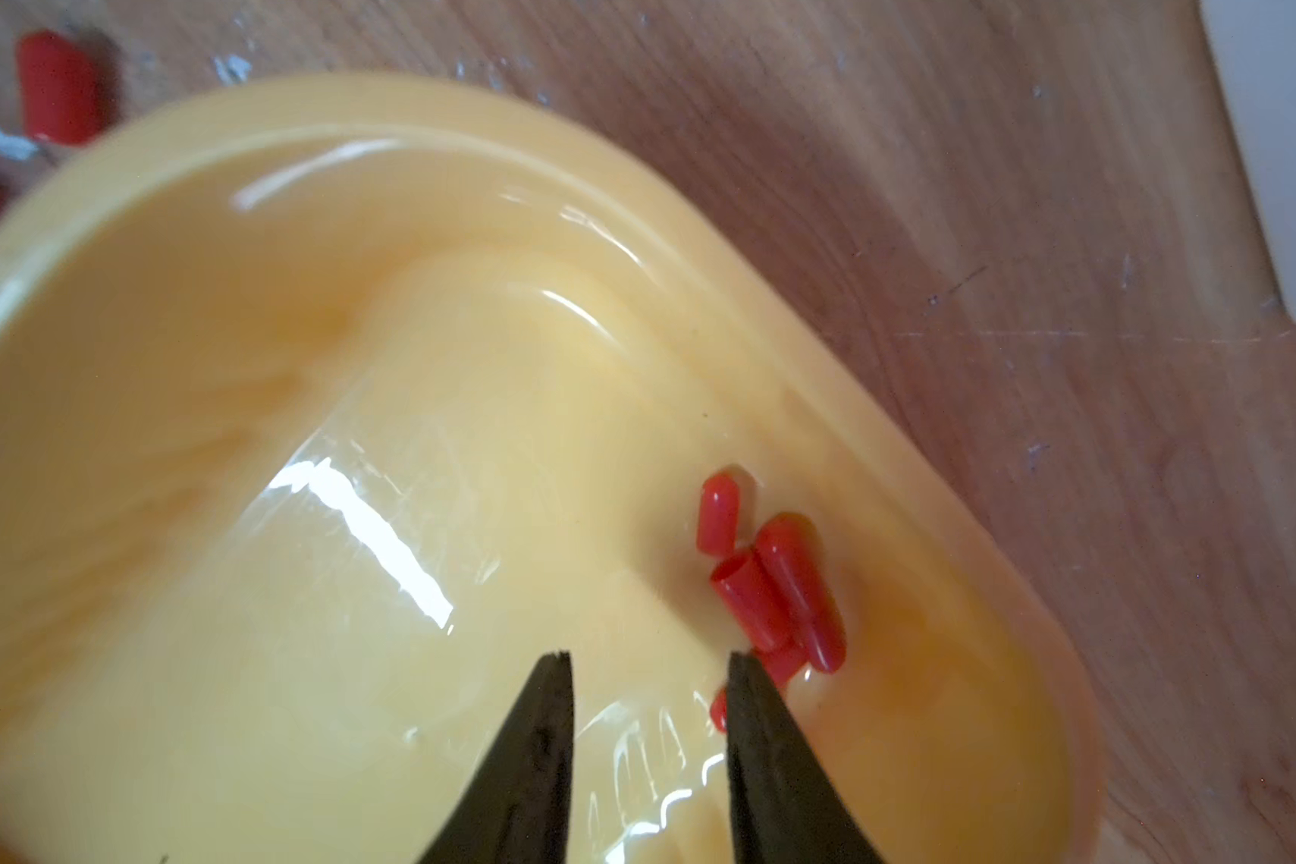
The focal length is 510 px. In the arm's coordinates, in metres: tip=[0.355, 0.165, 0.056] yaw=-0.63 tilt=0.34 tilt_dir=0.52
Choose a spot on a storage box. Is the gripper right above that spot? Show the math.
Storage box: pixel (265, 467)
Going straight down, the gripper lands at: (646, 586)
Offset right in the picture ≈ -0.085 m
Offset up in the picture ≈ 0.032 m
Picture right, in the arm's axes = (cos(yaw), sin(yaw)) = (cos(-0.63), sin(-0.63)) = (0.808, -0.589)
Picture up, in the arm's axes = (-sin(yaw), cos(yaw)) = (0.589, 0.808)
Move = offset right * picture right + offset up * picture up = -0.085 * (0.808, -0.589) + 0.032 * (0.589, 0.808) = (-0.050, 0.076) m
Target = tip + move = (0.355, 0.165) + (-0.050, 0.076) = (0.305, 0.241) m
Distance to move = sqrt((-0.050)^2 + 0.076^2) = 0.091 m
Lined up (within 0.02 m)? 0.091 >= 0.02, so no
